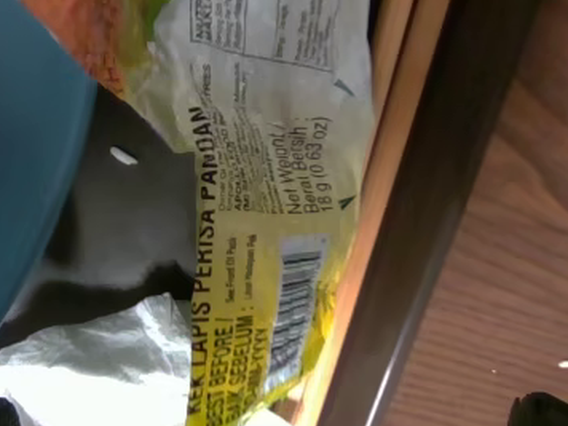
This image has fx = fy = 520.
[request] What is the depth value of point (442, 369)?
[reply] 0.169 m from the camera.
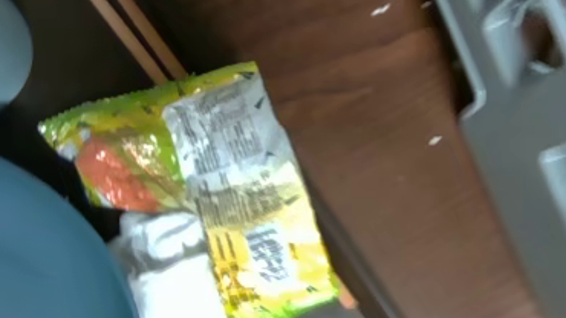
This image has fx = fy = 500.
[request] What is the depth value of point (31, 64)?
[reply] 0.270 m from the camera.
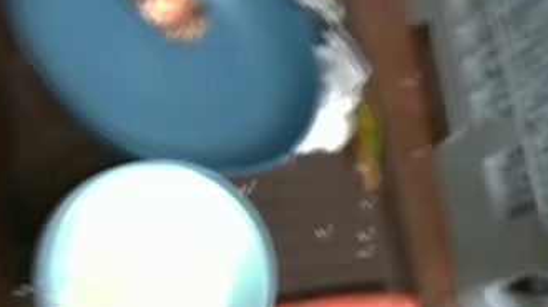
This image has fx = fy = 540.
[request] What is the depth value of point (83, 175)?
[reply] 0.335 m from the camera.
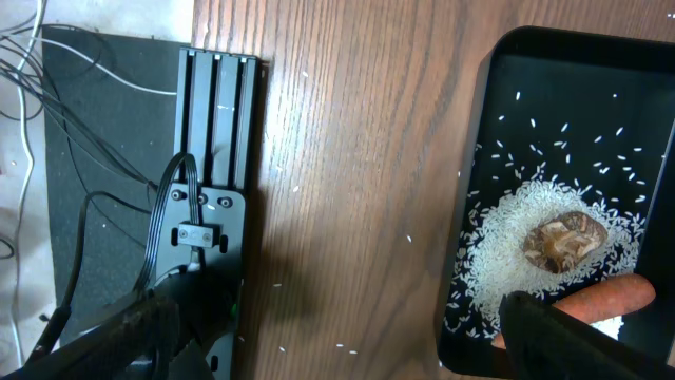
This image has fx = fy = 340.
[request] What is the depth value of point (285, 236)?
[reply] 0.304 m from the camera.
